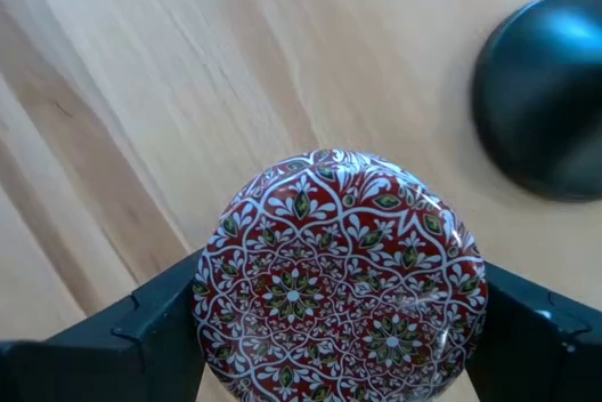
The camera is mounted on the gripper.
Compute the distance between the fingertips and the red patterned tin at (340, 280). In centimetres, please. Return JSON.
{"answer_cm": 3.8}

